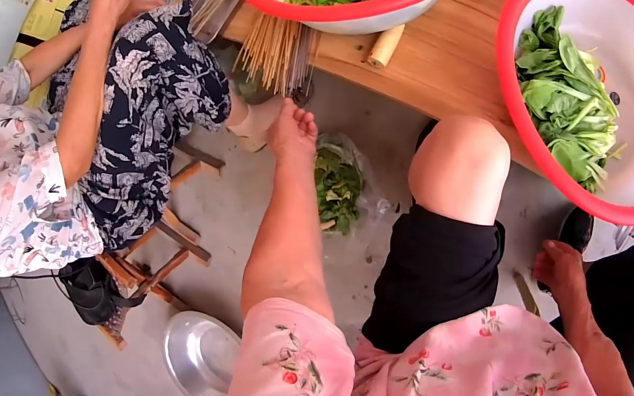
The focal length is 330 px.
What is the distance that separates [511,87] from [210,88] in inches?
19.34

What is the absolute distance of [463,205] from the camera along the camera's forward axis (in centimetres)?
30.2

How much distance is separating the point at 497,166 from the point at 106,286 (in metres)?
0.843

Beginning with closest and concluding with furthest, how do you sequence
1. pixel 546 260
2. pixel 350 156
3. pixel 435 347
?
pixel 435 347 < pixel 546 260 < pixel 350 156

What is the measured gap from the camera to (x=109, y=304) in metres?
0.652

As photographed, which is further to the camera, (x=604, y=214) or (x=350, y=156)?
(x=350, y=156)

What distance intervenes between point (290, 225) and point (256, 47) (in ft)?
1.207

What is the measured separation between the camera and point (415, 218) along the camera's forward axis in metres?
0.344

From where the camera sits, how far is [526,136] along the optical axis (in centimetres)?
30.6

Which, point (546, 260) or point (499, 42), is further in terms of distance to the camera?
point (546, 260)

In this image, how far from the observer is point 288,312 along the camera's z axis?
27.8cm

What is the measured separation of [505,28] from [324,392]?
0.434 m

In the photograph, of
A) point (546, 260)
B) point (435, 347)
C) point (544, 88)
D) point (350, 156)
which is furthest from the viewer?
point (350, 156)

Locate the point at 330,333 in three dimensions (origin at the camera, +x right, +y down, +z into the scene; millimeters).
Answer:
(12, 126, 284)

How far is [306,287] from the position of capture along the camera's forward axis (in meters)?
0.325

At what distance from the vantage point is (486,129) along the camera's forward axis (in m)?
0.294

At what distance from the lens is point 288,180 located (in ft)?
1.323

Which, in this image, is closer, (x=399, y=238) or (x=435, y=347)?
(x=435, y=347)

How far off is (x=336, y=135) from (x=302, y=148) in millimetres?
354

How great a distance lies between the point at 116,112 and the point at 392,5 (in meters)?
0.447

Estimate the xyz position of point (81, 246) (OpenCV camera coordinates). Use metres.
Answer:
(-0.487, 0.100, 0.535)

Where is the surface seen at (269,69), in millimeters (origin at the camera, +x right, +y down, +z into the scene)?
(-85, -225, 538)

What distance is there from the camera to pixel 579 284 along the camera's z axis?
34.2 centimetres
